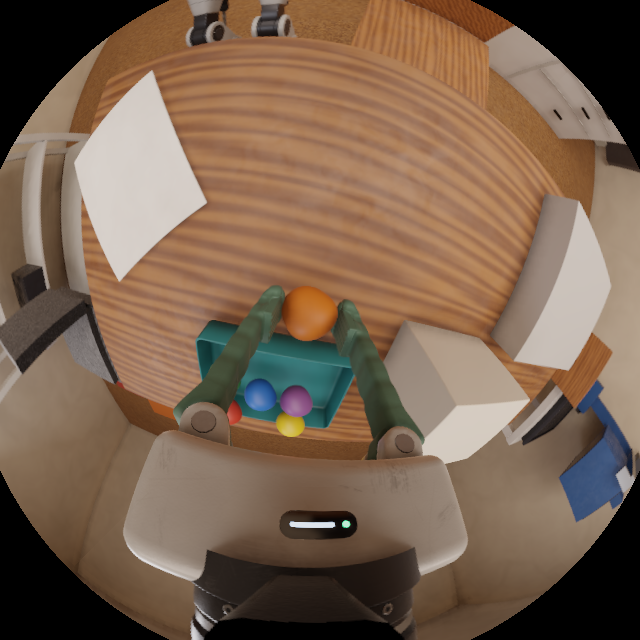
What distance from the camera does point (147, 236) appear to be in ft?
0.70

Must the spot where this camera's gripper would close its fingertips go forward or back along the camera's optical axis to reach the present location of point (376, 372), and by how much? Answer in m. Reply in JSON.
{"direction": "back", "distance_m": 0.065}

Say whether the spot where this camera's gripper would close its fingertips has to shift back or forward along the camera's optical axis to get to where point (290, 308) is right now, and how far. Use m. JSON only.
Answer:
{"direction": "back", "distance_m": 0.019}

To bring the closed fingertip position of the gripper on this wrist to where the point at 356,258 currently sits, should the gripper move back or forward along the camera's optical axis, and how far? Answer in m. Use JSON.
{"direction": "forward", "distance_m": 0.073}

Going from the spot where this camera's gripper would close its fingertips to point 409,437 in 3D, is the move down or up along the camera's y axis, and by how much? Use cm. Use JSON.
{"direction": "down", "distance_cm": 5.6}

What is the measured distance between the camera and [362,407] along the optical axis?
398 millimetres

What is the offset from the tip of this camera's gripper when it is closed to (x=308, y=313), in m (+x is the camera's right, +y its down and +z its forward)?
(0.001, 0.003, -0.024)

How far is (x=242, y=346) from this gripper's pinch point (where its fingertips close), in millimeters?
82

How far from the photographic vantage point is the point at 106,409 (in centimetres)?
155.3

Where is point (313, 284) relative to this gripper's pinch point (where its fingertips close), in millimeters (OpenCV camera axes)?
(1, -37, 89)

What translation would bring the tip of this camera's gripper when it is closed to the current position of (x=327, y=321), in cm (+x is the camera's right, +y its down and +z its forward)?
(1.5, 0.9, -2.1)

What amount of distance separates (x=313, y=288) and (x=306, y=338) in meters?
0.04

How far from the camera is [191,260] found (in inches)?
9.48

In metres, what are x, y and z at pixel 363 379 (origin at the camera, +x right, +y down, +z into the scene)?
(0.025, 0.034, 0.118)

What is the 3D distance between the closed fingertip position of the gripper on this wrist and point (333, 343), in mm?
141

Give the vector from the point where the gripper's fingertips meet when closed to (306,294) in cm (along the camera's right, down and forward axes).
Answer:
(-0.1, -1.1, -1.9)

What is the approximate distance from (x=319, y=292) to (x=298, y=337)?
1.49 inches

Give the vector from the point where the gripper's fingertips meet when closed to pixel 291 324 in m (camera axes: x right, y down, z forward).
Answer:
(-0.012, 0.011, -0.018)

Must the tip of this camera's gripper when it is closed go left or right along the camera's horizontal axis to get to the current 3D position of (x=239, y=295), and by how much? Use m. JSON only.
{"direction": "left", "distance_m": 0.098}

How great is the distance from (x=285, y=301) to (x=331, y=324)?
40 mm
